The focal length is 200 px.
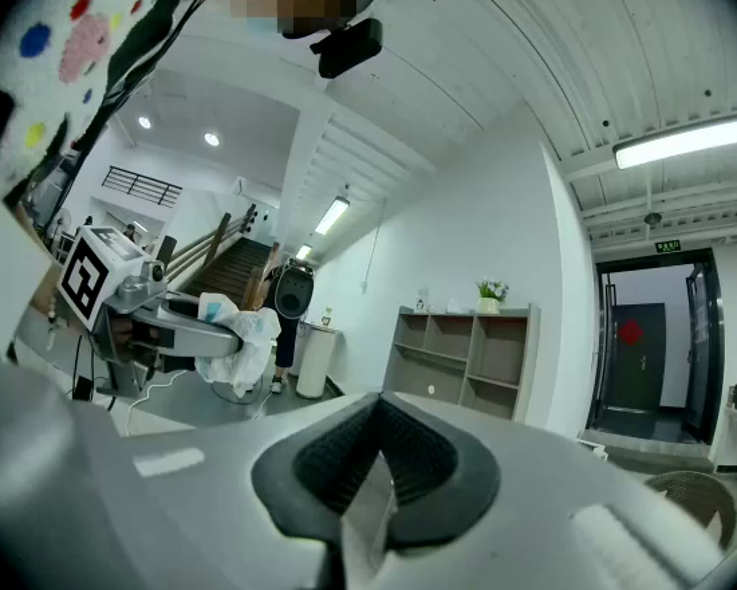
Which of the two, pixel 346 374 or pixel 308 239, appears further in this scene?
pixel 308 239

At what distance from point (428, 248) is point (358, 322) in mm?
1146

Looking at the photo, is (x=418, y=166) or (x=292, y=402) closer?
(x=292, y=402)

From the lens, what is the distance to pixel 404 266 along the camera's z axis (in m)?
1.789

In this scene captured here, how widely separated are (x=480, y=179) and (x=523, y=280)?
0.878m

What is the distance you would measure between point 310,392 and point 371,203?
8.564 ft

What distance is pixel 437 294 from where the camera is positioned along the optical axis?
132.5 cm

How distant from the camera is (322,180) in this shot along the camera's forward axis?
100.58 inches

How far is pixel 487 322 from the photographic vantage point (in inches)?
35.71

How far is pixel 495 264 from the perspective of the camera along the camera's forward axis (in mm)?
987

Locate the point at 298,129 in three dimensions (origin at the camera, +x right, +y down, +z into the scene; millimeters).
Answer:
(-678, -1544, 1526)

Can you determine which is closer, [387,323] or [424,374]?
[424,374]

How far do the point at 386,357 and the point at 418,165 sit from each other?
2.006m

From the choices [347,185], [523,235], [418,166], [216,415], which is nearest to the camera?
[523,235]

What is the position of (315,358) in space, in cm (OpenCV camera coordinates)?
(-54.6, 65.3, 200.2)

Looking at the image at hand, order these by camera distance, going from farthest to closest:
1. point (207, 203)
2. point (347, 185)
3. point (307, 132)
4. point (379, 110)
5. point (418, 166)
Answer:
point (207, 203) → point (347, 185) → point (418, 166) → point (307, 132) → point (379, 110)

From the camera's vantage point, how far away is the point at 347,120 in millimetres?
1506

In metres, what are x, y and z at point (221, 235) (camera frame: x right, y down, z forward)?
(-3.385, -1.350, 4.003)

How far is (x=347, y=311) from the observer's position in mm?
2610

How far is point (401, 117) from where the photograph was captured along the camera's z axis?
143.6 centimetres

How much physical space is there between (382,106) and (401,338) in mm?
1958

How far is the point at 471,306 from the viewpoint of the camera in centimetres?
106.2

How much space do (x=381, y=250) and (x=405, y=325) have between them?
113.6 centimetres
